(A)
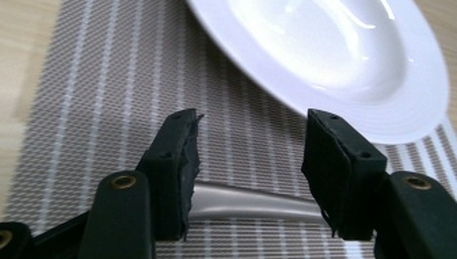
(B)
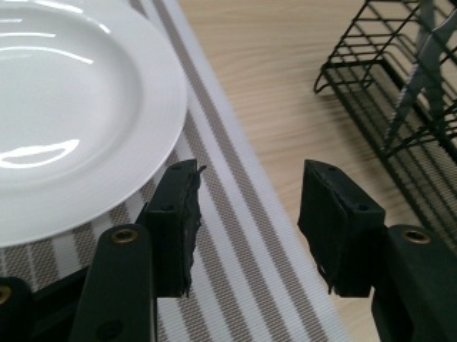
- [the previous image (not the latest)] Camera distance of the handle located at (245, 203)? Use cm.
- As far as I can tell, the handle located at (245, 203) is 13.8 cm from the camera.
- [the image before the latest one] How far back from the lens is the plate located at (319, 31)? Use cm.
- Seen from the camera, the plate located at (319, 31) lies at a depth of 22.1 cm.
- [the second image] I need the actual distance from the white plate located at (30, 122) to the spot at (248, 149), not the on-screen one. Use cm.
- The distance from the white plate located at (30, 122) to the spot at (248, 149) is 15.4 cm.
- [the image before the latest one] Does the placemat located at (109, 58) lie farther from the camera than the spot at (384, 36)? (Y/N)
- N.
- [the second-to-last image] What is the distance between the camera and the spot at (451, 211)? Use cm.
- Along the camera's viewing axis, the spot at (451, 211) is 6.0 cm out.
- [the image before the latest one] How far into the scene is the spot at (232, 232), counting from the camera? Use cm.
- From where the picture was taken, the spot at (232, 232) is about 13.4 cm away.
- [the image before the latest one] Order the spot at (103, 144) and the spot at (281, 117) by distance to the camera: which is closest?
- Looking at the spot at (103, 144) and the spot at (281, 117), the camera sits closer to the spot at (103, 144).
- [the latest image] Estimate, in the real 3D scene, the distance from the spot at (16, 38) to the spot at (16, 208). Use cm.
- The vector from the spot at (16, 38) to the spot at (16, 208) has a length of 14.5 cm.
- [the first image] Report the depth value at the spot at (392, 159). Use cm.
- The photo places the spot at (392, 159) at a depth of 20.0 cm.
